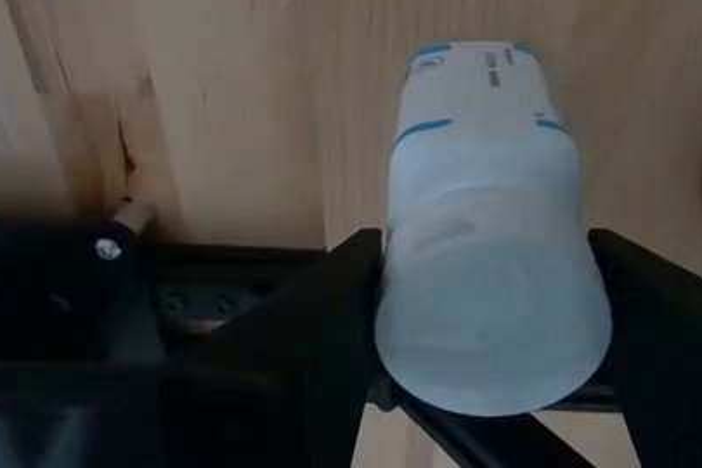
Prompt: the white bottle at pixel x=493, y=318, width
Measure in cm. Number only.
Response: 3.3

